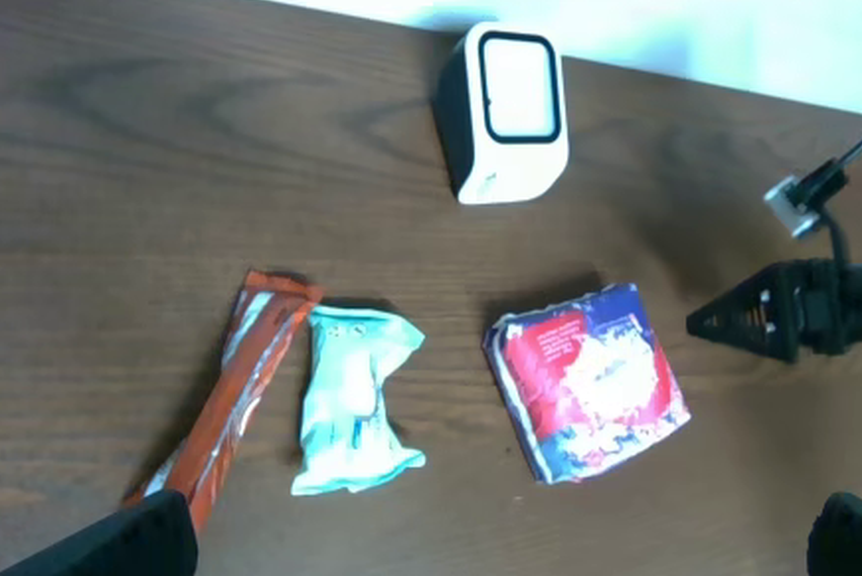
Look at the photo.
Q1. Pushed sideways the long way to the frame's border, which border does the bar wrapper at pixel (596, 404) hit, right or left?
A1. Left.

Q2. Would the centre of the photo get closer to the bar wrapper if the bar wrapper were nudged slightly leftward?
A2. Yes.

